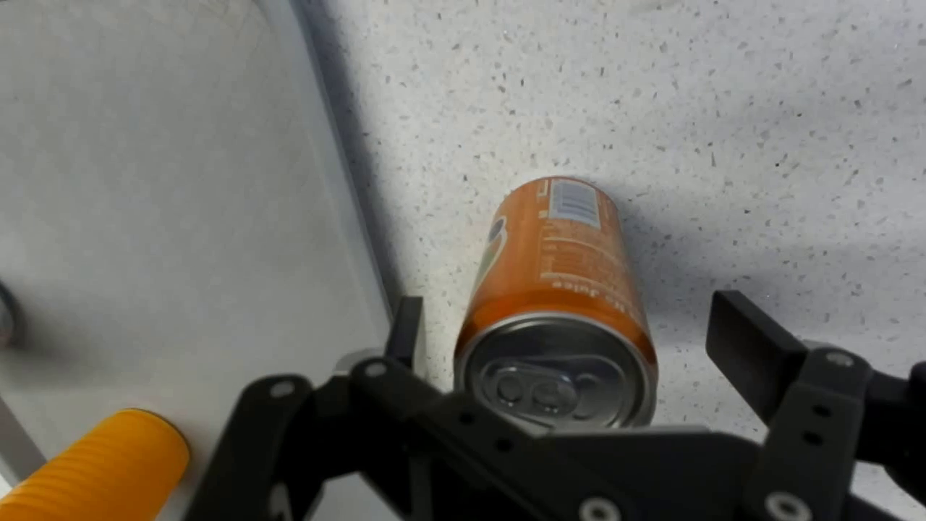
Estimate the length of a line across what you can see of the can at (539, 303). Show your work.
Physical size ≈ 4.8 cm
Opposite edges: (469, 303), (641, 303)
Apparent size = 641 - 469 = 172 px
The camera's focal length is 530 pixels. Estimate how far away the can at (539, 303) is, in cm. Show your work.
Distance from the camera = focal length × physical size / apparent size = 530 × 4.8 / 172 = 14.8 cm
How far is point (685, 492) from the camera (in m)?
0.080
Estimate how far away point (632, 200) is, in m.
0.221
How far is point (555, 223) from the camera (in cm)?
17.4
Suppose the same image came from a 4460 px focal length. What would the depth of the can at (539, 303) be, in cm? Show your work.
Distance from the camera = focal length × physical size / apparent size = 4460 × 4.8 / 172 = 124.5 cm
